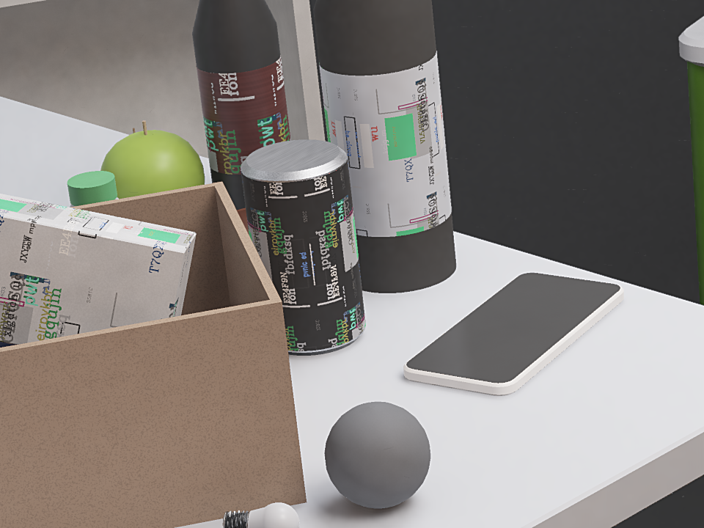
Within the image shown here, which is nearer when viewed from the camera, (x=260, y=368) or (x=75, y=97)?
(x=260, y=368)

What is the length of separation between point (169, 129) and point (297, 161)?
1.422 meters

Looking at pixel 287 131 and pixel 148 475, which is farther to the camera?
pixel 287 131

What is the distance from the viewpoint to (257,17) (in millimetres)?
1675

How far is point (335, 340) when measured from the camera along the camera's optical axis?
1499 mm

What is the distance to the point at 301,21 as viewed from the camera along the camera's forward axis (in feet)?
8.612

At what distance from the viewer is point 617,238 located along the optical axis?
335.6cm

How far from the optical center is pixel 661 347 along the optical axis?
1461 millimetres

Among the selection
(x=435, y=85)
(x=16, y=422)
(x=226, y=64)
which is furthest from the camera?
(x=226, y=64)

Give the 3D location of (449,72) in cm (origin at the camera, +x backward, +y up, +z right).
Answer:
(-413.1, 32.8, 16.7)

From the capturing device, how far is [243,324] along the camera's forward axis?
1277 millimetres

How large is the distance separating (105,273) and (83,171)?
1.887 ft

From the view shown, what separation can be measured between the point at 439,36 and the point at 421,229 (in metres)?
2.791

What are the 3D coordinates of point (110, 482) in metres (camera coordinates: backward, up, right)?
(-1.294, -0.117, -0.129)

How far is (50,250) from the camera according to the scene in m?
1.304

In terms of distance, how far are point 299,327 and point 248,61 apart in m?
0.260

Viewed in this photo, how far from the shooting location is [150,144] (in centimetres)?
170.3
